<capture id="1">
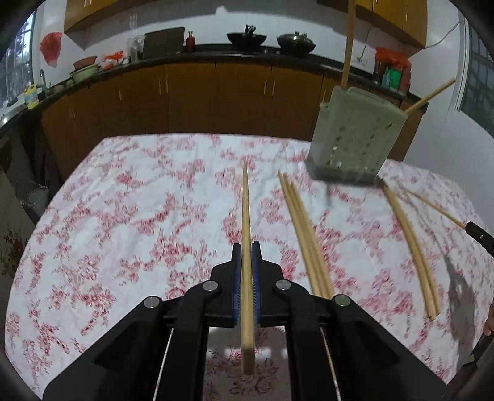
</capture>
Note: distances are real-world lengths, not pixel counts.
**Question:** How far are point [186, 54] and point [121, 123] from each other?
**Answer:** 79.7 cm

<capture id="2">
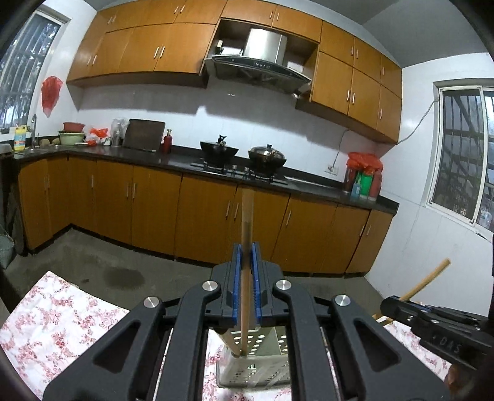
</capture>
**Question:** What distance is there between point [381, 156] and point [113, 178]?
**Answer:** 266.9 cm

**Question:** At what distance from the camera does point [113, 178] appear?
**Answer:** 118.3 cm

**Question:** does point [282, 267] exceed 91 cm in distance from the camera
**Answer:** Yes

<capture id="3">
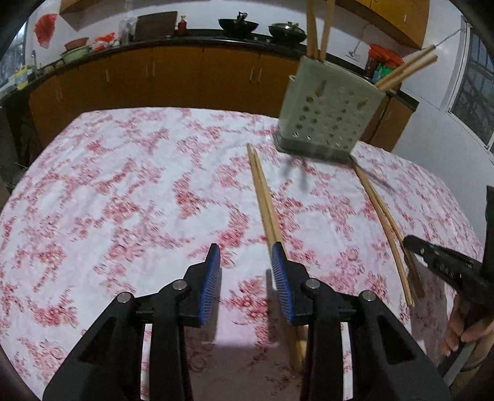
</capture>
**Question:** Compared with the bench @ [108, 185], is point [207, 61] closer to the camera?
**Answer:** No

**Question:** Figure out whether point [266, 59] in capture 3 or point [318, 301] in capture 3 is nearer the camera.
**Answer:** Point [318, 301] in capture 3

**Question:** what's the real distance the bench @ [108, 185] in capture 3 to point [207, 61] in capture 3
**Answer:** 126.2 cm

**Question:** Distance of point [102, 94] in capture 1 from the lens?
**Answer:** 106.4 cm

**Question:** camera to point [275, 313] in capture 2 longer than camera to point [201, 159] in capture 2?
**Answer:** No

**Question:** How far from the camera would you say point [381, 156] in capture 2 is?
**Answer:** 178.0 cm

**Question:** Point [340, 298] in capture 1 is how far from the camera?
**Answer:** 6.2 cm

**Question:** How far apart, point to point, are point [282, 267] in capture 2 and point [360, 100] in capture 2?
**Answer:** 167.8 cm

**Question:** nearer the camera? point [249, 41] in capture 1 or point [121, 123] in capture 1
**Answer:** Point [249, 41] in capture 1

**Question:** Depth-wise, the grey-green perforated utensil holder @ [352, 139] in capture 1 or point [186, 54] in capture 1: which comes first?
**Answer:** The grey-green perforated utensil holder @ [352, 139] in capture 1

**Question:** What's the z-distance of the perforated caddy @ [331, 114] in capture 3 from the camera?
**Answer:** 22.6 cm

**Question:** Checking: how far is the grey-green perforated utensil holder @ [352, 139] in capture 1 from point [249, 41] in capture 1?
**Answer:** 136.8 cm

